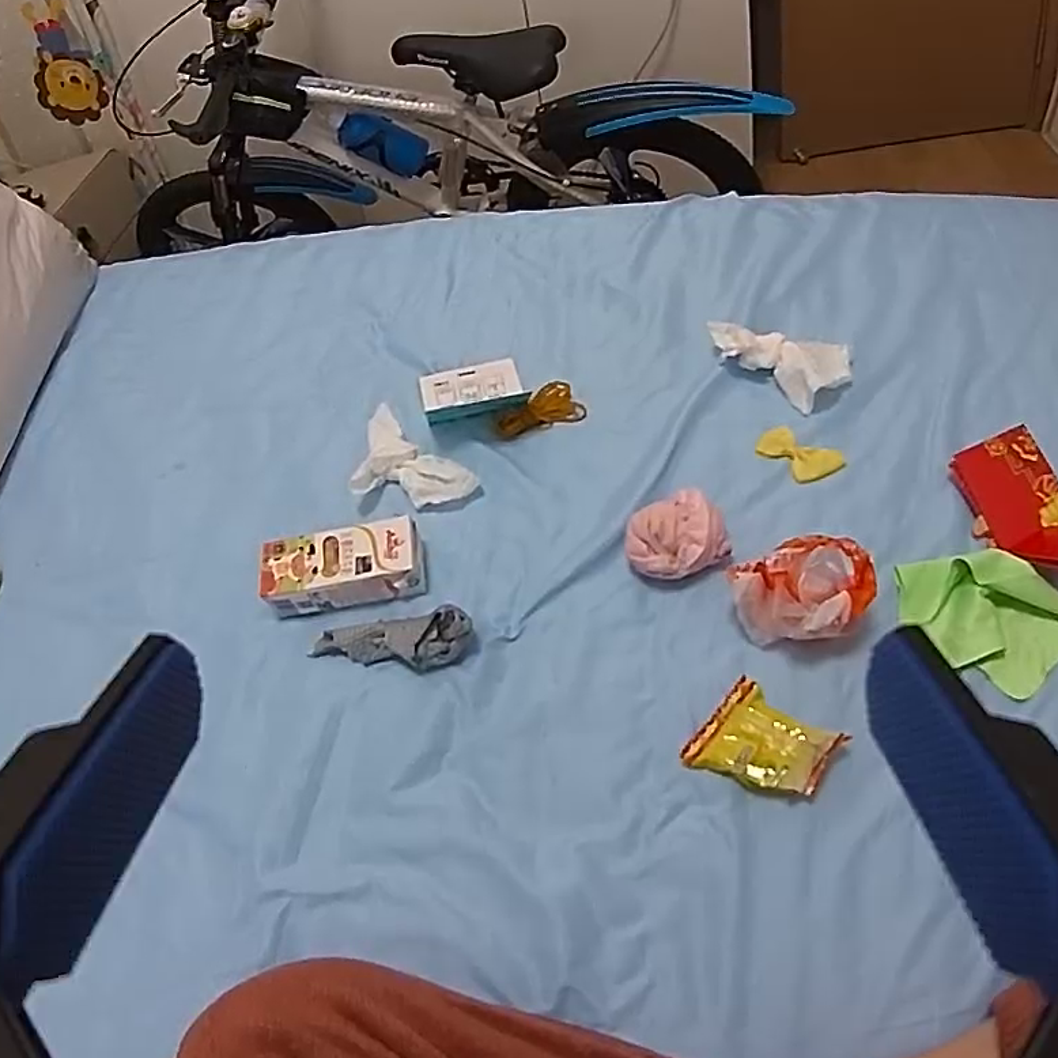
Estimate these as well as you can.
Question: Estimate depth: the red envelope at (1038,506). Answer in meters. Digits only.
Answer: 0.552

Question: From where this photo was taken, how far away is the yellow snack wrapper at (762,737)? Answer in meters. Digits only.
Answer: 0.456

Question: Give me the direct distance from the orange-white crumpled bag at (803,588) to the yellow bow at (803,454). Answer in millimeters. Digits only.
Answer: 149

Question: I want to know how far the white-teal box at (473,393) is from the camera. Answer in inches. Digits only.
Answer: 28.9

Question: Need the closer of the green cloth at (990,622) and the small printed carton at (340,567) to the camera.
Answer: green cloth

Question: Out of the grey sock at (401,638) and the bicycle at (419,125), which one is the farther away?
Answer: bicycle

